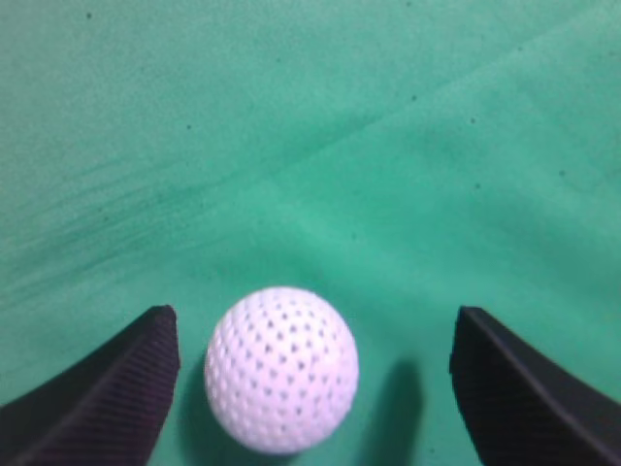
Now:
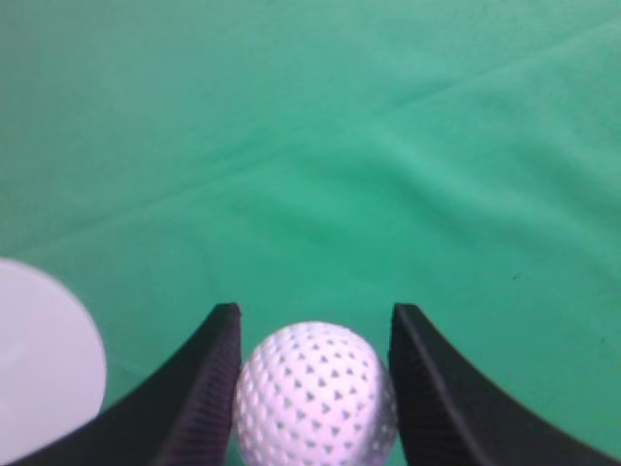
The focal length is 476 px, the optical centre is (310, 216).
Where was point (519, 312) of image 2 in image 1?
hidden
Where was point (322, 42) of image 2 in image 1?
[167, 72]
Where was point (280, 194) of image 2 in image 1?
[126, 307]
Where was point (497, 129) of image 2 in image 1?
[439, 180]
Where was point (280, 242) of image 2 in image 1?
hidden
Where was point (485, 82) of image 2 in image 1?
[414, 113]
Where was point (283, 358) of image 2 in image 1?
moved
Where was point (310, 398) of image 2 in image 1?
moved
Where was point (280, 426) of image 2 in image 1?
moved
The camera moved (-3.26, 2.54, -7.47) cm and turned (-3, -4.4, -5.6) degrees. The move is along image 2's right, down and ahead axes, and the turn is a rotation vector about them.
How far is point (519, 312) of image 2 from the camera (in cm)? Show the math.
Same point in image 1: hidden, so can't triangulate
Depth ~ 22.4 cm
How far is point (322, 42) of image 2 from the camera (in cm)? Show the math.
Same point in image 1: (167, 72)
Lens distortion: small
Corrected for the turn = (167, 72) rotated by (3, 4.4, 5.6) degrees = (220, 36)
Parallax in x = 220 - 322 = -102 px
Pixels from centre = 220 - 310 = -90 px
Depth = (focal length * move right - pixels from centre * move ahead) / parallax = (476 * (-3.26) - (-90) * (-7.47)) / (-102) = (-1551.76 - 672.3) / (-102) = -2224.06 / (-102) = 21.8 cm
